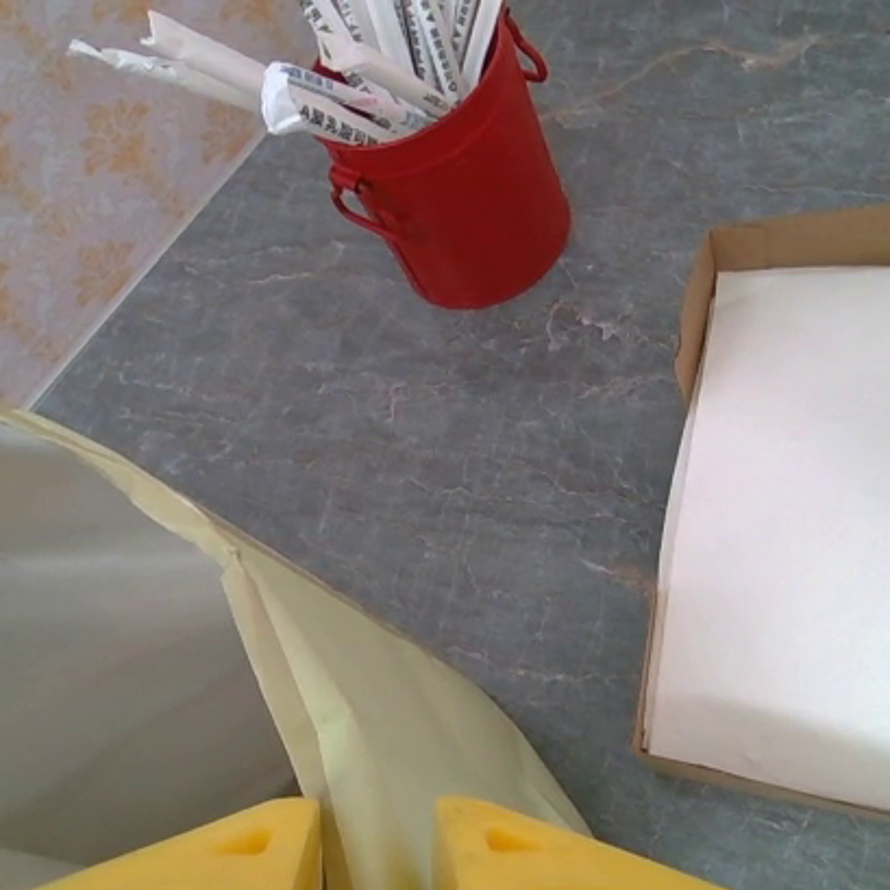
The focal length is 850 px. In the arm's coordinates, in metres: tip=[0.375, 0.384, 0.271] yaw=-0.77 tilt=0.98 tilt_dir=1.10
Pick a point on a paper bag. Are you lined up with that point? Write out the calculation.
Paper bag: at (85, 610)
Where the gripper would land, going straight down: (383, 836)
Error right in the image ≈ -0.128 m
Error up in the image ≈ 0.073 m
Image right, in the arm's axes = (cos(yaw), sin(yaw)) = (cos(-0.77), sin(-0.77)) = (0.718, -0.696)
Image up, in the arm's axes = (-sin(yaw), cos(yaw)) = (0.696, 0.718)
Move = error right * image right + error up * image up = -0.128 * (0.718, -0.696) + 0.073 * (0.696, 0.718) = (-0.041, 0.142) m
Goal = tip + move = (0.375, 0.384) + (-0.041, 0.142) = (0.334, 0.526) m
Length of the move = sqrt((-0.041)^2 + 0.142^2) = 0.148 m
Lined up (within 0.02 m)? 0.148 >= 0.02, so no
